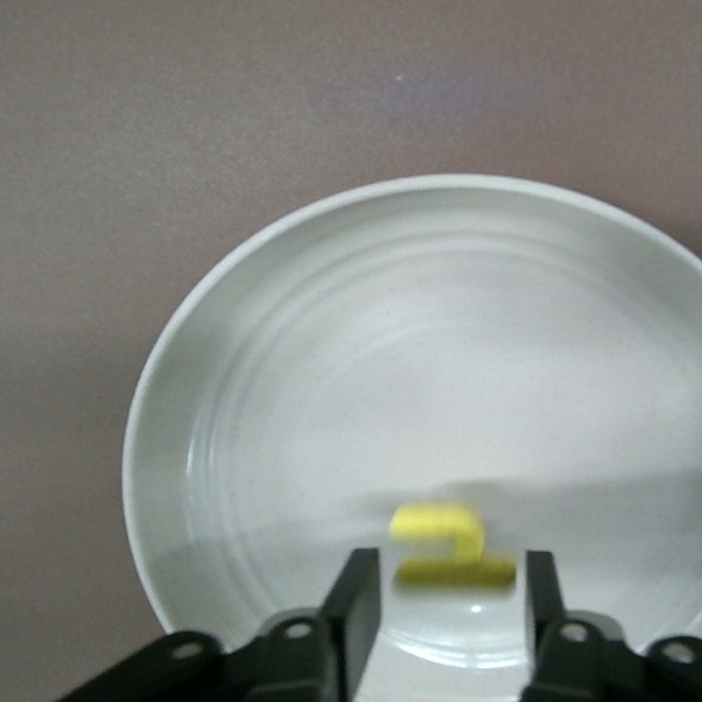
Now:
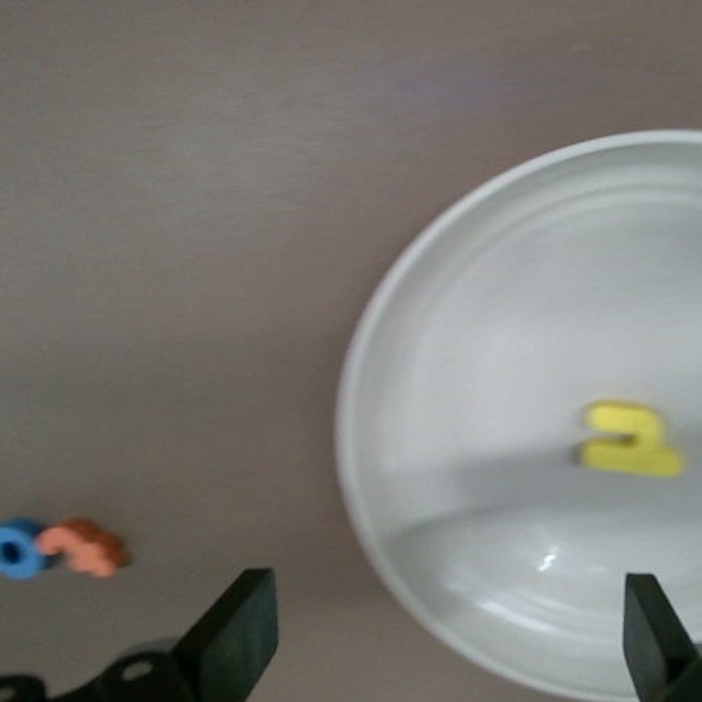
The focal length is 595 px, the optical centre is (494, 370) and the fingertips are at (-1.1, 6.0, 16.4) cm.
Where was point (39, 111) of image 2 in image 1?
out of view
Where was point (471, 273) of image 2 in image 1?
[282, 319]
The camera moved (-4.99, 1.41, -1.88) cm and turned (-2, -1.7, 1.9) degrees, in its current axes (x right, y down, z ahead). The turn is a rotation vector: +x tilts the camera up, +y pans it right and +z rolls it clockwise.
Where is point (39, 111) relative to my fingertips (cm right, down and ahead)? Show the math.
In image 1: out of view, so can't triangulate
Estimated depth ~ 19.8 cm
Right of the camera ~ -15.3 cm
Down from the camera ~ -8.7 cm
Offset = (right, down, depth) - fingertips = (-15.3, -8.7, 19.8) - (-1.1, 6.0, 16.4) = (-14.2, -14.7, 3.4) cm
Would closing now pinch that exact spot? no
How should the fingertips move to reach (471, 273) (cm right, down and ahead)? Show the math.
In image 1: (282, 319)
Lens distortion: small
Corrected for the turn = (282, 319) rotated by (2, 1.7, -1.9) degrees = (299, 305)
Disparity in x = 299 - 471 = -172 px
Pixels from centre = 299 - 494 = -195 px
Depth = (focal length * move right - pixels from centre * move ahead) / disparity = (595 * (-4.99) - (-195) * (-1.88)) / (-172) = (-2969.05 - 366.6) / (-172) = -3335.65 / (-172) = 19.4 cm
Right of the camera = (x - centre x) * depth / focal length = (471 - 494) * 19.4 / 595 = -0.7 cm
Down from the camera = (y - centre y) * depth / focal length = (273 - 370) * 19.4 / 595 = -3.2 cm
Offset = (right, down, depth) - fingertips = (-0.7, -3.2, 19.4) - (-1.1, 6.0, 16.4) = (0.4, -9.2, 3.0) cm
Would closing now pinch that exact spot? no
